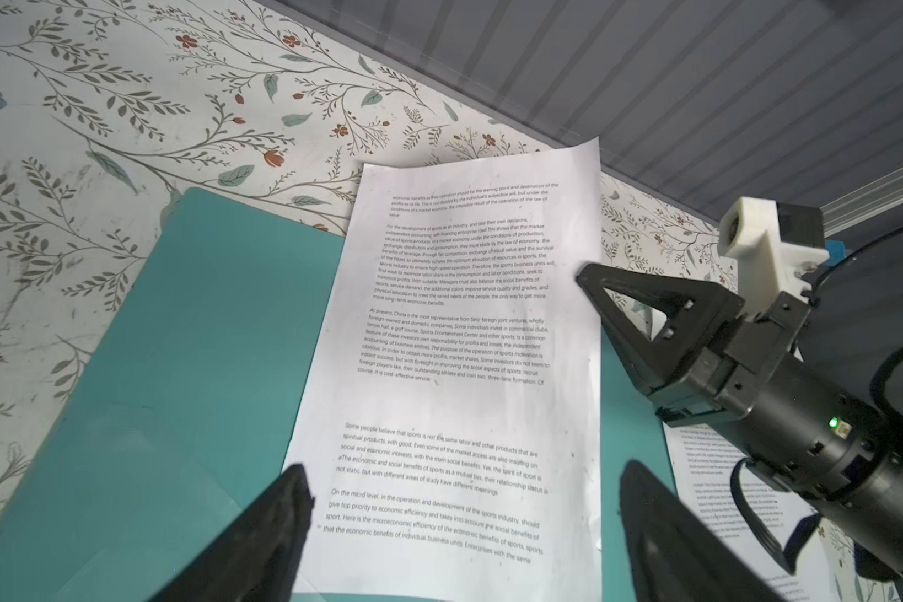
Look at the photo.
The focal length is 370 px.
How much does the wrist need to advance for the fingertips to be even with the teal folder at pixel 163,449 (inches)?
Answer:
3.5 in
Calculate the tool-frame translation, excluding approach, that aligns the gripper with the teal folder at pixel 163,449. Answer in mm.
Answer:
172 mm to the left, then 94 mm down
